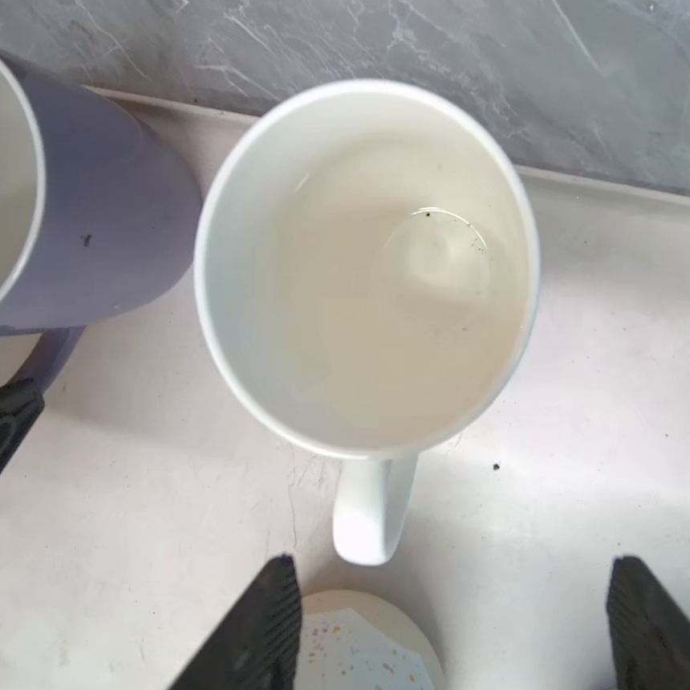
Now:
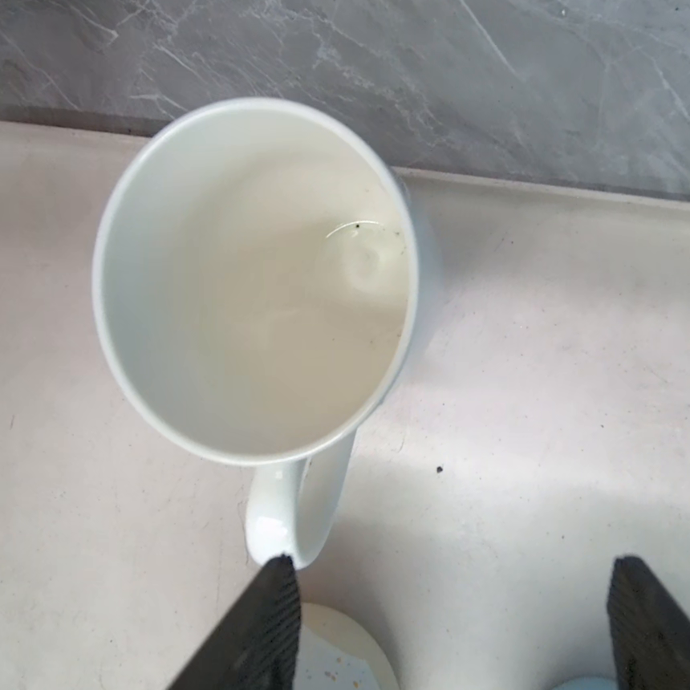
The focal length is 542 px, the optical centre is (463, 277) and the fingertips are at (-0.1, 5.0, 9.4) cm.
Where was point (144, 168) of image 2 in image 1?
[256, 144]
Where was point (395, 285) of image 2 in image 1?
[465, 277]
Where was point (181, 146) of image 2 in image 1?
[294, 124]
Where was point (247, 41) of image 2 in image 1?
[321, 16]
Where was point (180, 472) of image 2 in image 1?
[232, 450]
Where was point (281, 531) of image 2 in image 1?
[366, 522]
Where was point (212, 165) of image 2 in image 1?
[316, 145]
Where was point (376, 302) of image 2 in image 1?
[440, 292]
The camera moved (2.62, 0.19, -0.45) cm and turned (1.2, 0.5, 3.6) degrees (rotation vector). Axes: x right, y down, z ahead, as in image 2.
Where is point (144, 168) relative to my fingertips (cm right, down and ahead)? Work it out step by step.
Match in image 1: (256, 144)
Lens distortion: small
Corrected for the turn = (256, 144) rotated by (-1.2, -0.5, -3.6) degrees = (244, 169)
Shift in x = 244 − 144 = 100 px
Pixels from centre = 244 − 463 = -219 px
Depth = (focal length × move right − pixels from centre × move ahead) ÷ shift = (542 × 2.62 − (-219) × (-0.45)) ÷ 100 = (1420.04 − 98.55) ÷ 100 = 1321.49 ÷ 100 = 13.2 cm
Right of the camera ≈ -7.8 cm
Down from the camera ≈ -2.5 cm
From the fingertips = (right, down, depth) − fingertips = (-7.8, -2.5, 13.2) − (-0.1, 5.0, 9.4) = (-7.7, -7.5, 3.8) cm
Between the fingers? no
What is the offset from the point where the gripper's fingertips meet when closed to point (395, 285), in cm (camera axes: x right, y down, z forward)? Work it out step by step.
Match in image 1: (465, 277)
Lens distortion: small
Corrected for the turn = (465, 277) rotated by (-1.2, -0.5, -3.6) degrees = (461, 288)
Shift in x = 461 − 395 = 66 px
Pixels from centre = 461 − 463 = -2 px
Depth = (focal length × move right − pixels from centre × move ahead) ÷ shift = (542 × 2.62 − (-2) × (-0.45)) ÷ 66 = (1420.04 − 0.9) ÷ 66 = 1419.14 ÷ 66 = 21.5 cm
Right of the camera = (x − centre x) × depth ÷ focal length = (395 − 463) × 21.5 ÷ 542 = -2.7 cm
Down from the camera = (y − centre y) × depth ÷ focal length = (285 − 277) × 21.5 ÷ 542 = 0.3 cm
From the fingertips = (right, down, depth) − fingertips = (-2.7, 0.3, 21.5) − (-0.1, 5.0, 9.4) = (-2.6, -4.7, 12.1) cm
Between the fingers? no
